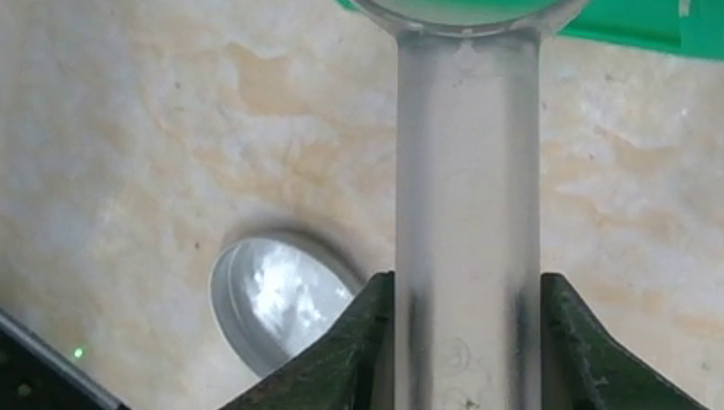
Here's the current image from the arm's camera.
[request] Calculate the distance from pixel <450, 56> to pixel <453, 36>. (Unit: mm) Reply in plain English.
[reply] From pixel <450, 56> to pixel <453, 36> it is 3 mm.
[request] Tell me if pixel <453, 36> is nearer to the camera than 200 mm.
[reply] Yes
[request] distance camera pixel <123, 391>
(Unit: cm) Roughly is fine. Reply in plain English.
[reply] In camera coordinates, pixel <123, 391> has a depth of 47 cm.
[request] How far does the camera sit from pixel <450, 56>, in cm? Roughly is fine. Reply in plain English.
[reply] Relative to the camera, pixel <450, 56> sits at a depth of 13 cm.
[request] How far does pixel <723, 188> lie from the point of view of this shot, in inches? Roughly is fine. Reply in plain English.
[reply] Looking through the camera, pixel <723, 188> is about 9 in away.
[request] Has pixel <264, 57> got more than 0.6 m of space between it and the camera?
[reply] No
